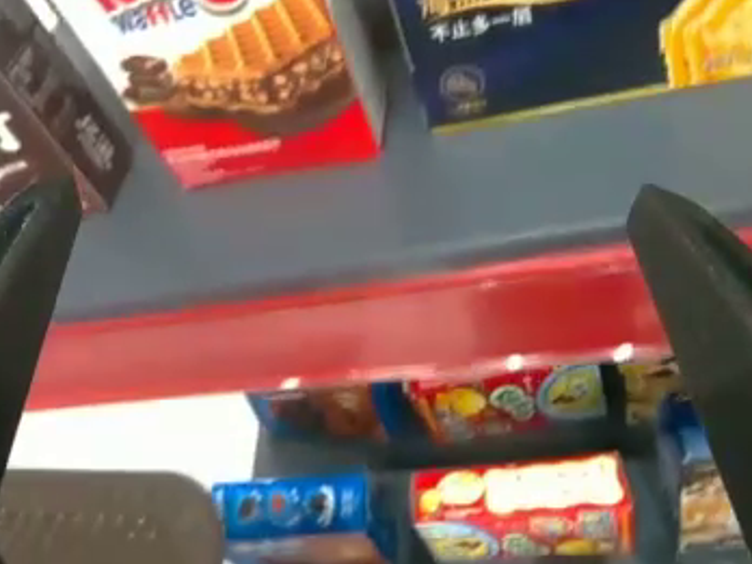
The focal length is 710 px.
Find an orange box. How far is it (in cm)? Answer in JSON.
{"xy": [521, 508], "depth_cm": 50.8}
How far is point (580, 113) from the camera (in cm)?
27.5
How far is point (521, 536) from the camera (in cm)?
52.6
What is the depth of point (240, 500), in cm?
58.3
